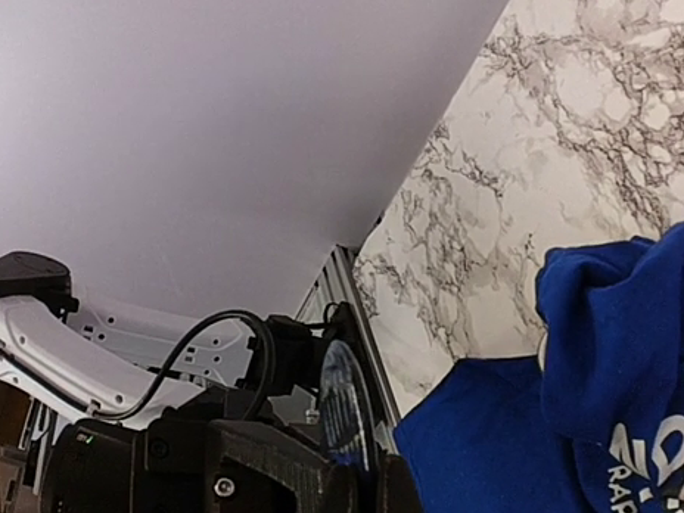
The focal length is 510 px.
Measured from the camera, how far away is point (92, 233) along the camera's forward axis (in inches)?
26.96

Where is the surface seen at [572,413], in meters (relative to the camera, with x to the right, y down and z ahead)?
(0.094, 0.066, 0.188)

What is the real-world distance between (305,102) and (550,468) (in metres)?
0.513

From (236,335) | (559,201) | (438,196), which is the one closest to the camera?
(559,201)

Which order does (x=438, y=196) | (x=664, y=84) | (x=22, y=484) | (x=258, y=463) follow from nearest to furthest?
(x=258, y=463) < (x=664, y=84) < (x=438, y=196) < (x=22, y=484)

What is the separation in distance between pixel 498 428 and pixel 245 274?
1.640ft

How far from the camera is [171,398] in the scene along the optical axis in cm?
30.7

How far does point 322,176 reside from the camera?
70.3 centimetres

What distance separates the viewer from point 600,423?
0.617 feet

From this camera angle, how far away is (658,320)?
171 mm

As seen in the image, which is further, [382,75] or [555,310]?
[382,75]

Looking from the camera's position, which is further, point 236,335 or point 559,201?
point 236,335

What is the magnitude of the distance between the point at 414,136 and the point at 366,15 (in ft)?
0.603

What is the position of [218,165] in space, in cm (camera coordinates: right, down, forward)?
(-16.7, -12.1, 66.7)

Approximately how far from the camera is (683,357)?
0.183m

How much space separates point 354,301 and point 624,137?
0.415 m

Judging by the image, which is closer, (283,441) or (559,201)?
(283,441)

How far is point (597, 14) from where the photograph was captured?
387 mm

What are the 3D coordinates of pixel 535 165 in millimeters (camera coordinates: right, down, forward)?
(172, -79, 425)

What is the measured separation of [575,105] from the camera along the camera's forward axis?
1.291 feet

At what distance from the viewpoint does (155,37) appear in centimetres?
55.2

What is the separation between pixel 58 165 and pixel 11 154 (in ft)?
0.241

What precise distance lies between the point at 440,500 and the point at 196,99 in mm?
532
